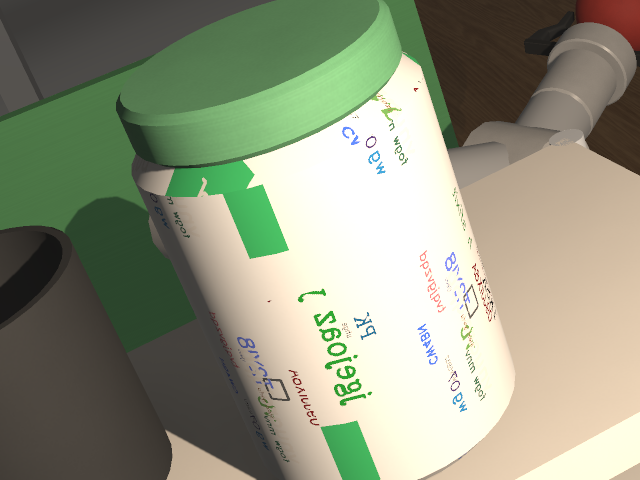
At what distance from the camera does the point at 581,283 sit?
1.277 ft

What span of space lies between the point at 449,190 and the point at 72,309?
0.370 ft

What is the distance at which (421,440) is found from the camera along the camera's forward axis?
31.9cm

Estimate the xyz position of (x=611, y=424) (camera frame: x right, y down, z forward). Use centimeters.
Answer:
(8.0, 5.1, 32.6)

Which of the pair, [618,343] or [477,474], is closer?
[477,474]

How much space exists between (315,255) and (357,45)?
0.052m

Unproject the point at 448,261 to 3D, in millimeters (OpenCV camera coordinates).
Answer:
(34, 6, 310)

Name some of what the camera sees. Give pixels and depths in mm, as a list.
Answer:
- jar (321, 239): 288 mm

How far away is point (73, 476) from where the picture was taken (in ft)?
1.119

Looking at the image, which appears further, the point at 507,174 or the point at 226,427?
the point at 507,174

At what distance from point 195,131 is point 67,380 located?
0.095 metres

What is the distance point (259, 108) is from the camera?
27.5 cm

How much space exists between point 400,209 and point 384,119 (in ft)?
0.076

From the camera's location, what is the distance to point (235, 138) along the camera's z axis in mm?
278

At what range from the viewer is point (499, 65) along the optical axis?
3.946 metres

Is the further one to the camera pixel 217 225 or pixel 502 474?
pixel 502 474

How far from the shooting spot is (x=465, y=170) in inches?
34.60

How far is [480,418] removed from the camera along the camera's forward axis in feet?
1.073
